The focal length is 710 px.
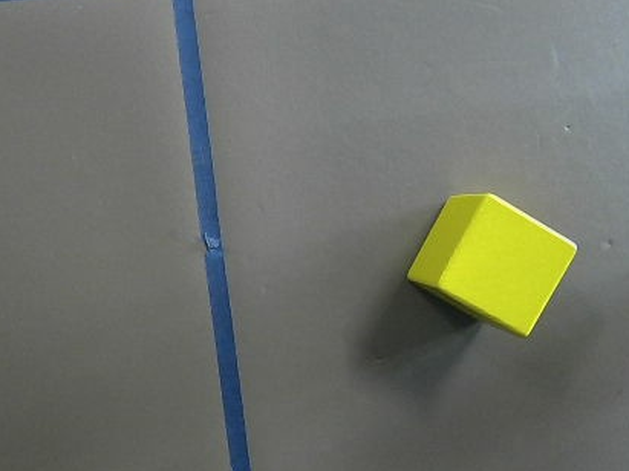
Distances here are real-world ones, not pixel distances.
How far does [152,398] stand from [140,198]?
0.329ft

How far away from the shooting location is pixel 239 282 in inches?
13.96

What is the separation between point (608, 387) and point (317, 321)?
15.9 centimetres

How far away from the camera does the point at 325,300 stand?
36.2 cm

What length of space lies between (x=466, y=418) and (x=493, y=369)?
0.096ft

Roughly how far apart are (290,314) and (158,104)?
0.123 meters

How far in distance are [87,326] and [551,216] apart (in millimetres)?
243

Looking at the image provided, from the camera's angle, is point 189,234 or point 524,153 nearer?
point 189,234

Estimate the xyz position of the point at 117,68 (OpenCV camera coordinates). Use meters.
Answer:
(-0.096, -0.082, 0.343)

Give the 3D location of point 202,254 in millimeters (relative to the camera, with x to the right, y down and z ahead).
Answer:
(-56, 10, 352)

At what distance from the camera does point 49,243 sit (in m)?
0.340

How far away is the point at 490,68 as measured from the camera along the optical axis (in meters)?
0.373

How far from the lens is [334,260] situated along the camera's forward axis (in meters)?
0.362

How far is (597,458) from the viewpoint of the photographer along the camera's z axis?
0.386 meters

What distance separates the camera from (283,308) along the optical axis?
1.176 ft

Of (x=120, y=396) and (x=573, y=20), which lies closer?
(x=120, y=396)

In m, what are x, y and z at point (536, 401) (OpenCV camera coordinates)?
(0.116, 0.087, 0.380)

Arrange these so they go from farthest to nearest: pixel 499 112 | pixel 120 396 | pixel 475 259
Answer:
pixel 499 112
pixel 120 396
pixel 475 259

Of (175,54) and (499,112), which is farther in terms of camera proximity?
(499,112)

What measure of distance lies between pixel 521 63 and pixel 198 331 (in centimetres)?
21.3

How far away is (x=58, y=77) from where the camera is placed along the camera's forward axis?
1.113 feet

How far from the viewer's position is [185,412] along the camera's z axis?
1.153 feet

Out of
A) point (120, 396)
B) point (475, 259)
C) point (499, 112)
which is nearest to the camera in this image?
point (475, 259)
